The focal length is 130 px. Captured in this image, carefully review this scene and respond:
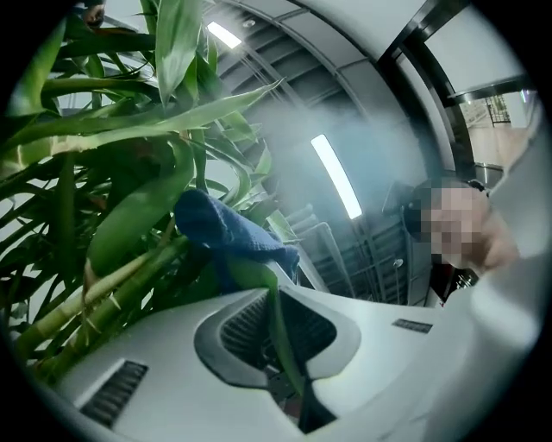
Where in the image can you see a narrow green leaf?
(251,272)

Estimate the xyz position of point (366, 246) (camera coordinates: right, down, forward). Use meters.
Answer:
(1.693, 0.488, 2.077)

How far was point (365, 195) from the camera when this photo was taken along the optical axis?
5.981ft

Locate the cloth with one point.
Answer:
[228, 229]

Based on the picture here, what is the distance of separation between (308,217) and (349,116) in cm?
164.3

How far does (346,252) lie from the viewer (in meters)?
2.227

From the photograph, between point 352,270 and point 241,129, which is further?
point 352,270

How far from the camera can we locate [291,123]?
5.443 ft

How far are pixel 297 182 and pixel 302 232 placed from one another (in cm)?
78.7

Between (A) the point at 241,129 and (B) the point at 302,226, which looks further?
(B) the point at 302,226

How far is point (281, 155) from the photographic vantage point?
1.877 metres

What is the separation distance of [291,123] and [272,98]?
1.672 ft

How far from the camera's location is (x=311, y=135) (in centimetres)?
168.1

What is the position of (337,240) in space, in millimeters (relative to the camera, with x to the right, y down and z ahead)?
(1123, 366, 2179)

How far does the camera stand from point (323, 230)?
1744 millimetres

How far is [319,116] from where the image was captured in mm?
1548

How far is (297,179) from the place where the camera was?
6.443 ft

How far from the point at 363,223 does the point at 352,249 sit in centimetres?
54.7
